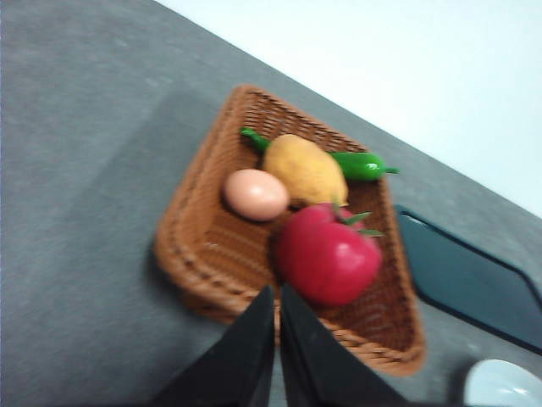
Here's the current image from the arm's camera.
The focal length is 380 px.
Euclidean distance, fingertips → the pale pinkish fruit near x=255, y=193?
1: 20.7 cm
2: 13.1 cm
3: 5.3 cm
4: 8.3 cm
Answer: 1
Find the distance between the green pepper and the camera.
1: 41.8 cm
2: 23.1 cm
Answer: 1
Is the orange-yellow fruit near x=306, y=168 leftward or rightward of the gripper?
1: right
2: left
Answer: 1
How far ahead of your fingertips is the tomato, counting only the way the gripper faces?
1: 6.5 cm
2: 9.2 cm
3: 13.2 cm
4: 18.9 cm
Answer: 3
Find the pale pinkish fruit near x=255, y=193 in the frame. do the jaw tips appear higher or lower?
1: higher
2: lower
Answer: 2
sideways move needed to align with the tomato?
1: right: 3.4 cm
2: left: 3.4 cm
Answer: 1
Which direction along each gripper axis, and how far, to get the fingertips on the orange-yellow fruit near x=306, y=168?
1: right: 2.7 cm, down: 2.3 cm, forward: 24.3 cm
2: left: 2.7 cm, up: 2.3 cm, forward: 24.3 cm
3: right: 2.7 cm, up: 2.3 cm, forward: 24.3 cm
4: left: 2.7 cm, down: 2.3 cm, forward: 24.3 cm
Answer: 1
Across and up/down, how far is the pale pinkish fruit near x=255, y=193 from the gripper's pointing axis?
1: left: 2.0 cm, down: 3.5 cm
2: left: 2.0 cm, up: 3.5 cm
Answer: 1
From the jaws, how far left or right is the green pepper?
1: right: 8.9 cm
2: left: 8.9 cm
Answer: 1
